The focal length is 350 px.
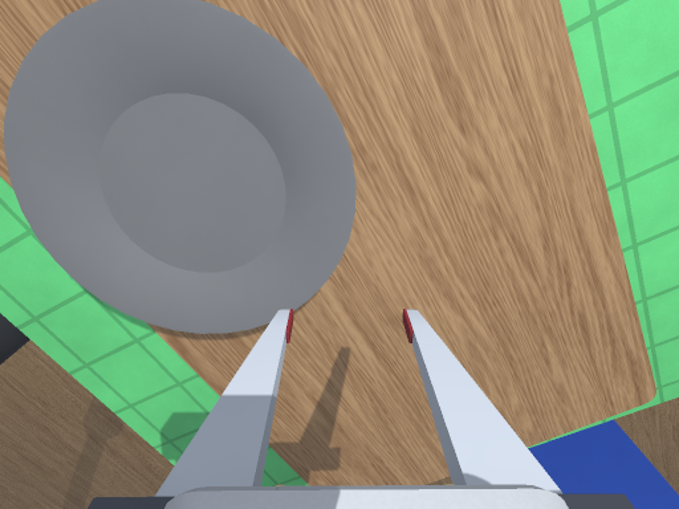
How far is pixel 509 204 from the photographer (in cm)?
20.7

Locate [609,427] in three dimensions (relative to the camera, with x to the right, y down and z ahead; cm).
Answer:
(85.2, 54.7, 112.0)

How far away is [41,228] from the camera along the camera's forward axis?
0.191 meters

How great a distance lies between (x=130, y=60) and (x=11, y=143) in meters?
0.074

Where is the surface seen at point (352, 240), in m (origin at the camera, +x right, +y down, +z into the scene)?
(0.008, -0.008, 0.214)

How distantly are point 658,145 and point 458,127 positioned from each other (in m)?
0.115

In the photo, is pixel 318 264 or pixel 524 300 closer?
pixel 318 264

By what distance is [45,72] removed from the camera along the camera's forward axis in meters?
0.161

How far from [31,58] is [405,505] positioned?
0.721 ft

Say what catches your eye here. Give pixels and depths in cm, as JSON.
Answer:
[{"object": "plate", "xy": [179, 163], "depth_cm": 18.8}]

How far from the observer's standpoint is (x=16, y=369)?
4.515 feet

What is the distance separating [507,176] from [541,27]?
72mm

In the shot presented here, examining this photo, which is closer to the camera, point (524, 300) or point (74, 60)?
point (74, 60)

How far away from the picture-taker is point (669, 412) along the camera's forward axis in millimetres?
1575

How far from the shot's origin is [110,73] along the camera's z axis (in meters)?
0.164

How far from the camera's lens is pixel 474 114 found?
185 mm

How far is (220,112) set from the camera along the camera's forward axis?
17.8 centimetres

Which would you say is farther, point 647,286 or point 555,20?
point 647,286
